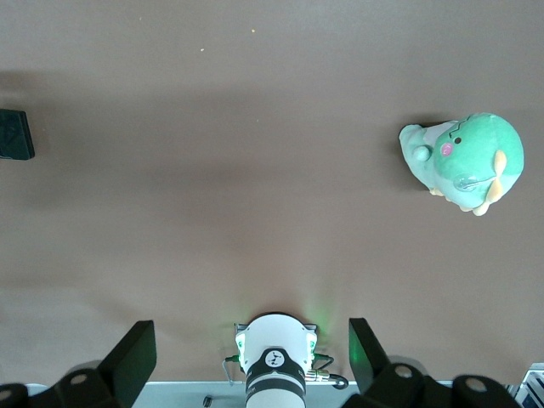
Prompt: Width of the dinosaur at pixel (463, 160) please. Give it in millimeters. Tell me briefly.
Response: Edge to edge, the dinosaur at pixel (463, 160) spans 165 mm.

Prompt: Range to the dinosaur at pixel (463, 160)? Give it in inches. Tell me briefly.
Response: The camera is separated from the dinosaur at pixel (463, 160) by 16.0 in.

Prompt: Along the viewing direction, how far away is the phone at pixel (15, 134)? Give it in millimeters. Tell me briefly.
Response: The phone at pixel (15, 134) has a depth from the camera of 552 mm.

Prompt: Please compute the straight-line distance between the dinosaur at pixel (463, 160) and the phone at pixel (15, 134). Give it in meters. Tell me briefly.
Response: distance from the dinosaur at pixel (463, 160) to the phone at pixel (15, 134) is roughly 0.692 m

